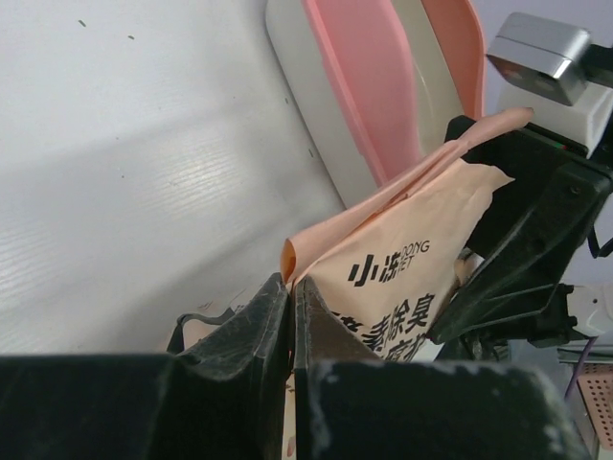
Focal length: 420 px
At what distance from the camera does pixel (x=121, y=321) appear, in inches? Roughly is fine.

12in

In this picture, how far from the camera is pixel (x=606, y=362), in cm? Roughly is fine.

87cm

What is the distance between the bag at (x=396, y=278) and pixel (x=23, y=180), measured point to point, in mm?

252mm

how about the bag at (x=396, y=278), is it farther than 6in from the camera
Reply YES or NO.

YES

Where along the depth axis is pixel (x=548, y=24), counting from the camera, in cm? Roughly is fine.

19cm

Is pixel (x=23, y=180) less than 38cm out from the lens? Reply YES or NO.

YES

